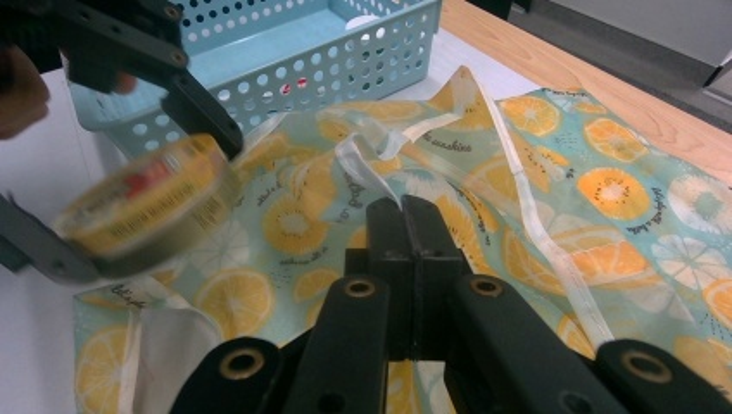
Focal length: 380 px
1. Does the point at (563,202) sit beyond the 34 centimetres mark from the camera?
nope
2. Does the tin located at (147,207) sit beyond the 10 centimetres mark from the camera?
yep
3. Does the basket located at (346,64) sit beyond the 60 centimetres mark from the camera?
nope
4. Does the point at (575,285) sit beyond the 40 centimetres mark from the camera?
nope
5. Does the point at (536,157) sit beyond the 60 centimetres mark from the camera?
nope
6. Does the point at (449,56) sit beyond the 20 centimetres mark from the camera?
yep
